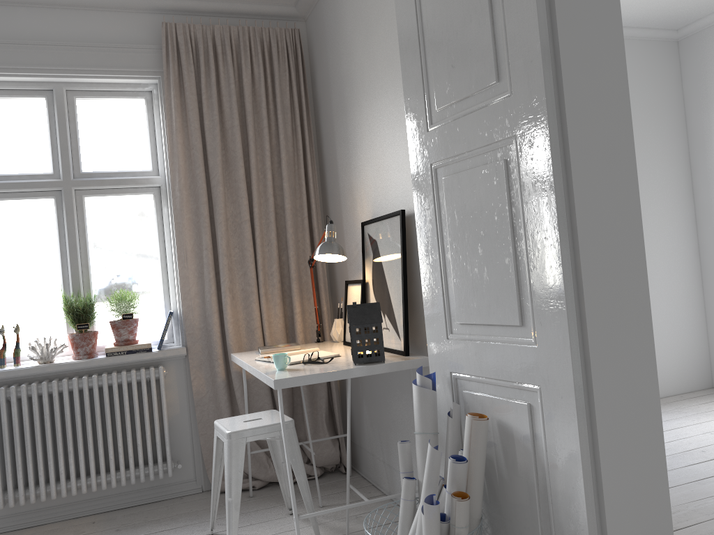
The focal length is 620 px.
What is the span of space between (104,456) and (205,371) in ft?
2.19

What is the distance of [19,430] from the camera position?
10.3 ft

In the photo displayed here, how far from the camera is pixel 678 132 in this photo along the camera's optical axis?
190 inches

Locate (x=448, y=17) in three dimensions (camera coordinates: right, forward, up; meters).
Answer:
(0.29, 1.99, 0.80)

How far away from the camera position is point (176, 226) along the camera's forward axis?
3431mm

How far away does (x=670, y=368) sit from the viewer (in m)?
4.69

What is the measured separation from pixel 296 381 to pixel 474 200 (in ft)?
3.10

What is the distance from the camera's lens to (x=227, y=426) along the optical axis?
106 inches

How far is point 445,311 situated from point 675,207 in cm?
347

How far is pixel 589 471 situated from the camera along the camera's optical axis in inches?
65.0

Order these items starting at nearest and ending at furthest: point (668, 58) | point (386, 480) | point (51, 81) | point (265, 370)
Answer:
point (265, 370)
point (386, 480)
point (51, 81)
point (668, 58)

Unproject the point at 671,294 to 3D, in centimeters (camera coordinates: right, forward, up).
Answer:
(241, 473, -22)

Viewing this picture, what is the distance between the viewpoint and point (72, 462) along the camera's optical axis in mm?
3166

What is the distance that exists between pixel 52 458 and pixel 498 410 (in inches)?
94.1

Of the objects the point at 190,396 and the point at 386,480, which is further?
the point at 190,396

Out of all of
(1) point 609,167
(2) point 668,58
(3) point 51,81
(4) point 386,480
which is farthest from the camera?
(2) point 668,58

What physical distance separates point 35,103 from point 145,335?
4.66ft

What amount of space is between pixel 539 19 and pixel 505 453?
4.14 feet

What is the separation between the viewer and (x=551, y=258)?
168 centimetres

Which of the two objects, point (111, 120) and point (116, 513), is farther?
point (111, 120)

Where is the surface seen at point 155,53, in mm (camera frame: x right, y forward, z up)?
(-1142, 3498, 1201)

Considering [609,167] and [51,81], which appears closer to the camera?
[609,167]

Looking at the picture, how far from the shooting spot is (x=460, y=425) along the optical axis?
210 centimetres
